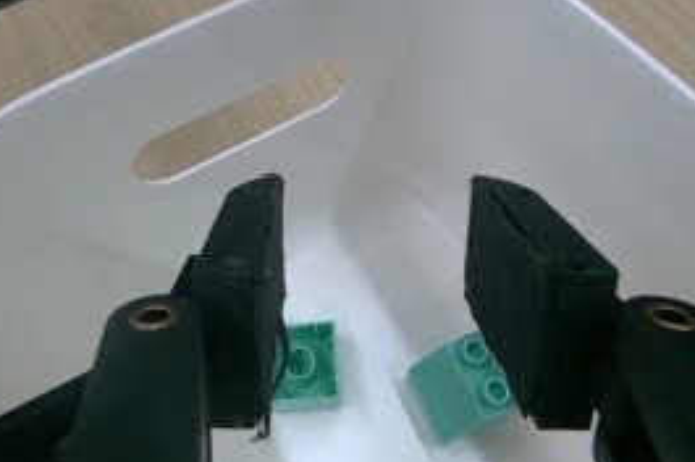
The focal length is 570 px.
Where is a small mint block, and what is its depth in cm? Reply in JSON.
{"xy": [457, 379], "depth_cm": 21.9}
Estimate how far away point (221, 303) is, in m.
0.07
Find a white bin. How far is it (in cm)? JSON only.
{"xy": [499, 87], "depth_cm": 19.9}
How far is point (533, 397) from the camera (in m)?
0.08
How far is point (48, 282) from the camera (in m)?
0.18
